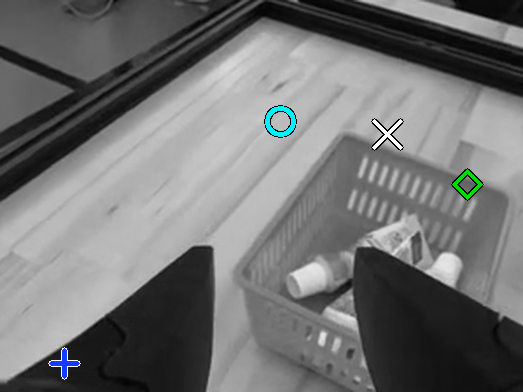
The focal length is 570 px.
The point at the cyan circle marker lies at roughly 0.477 m from the camera.
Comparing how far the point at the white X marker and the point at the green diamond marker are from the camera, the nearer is the point at the green diamond marker.
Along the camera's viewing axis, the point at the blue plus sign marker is 0.063 m out.
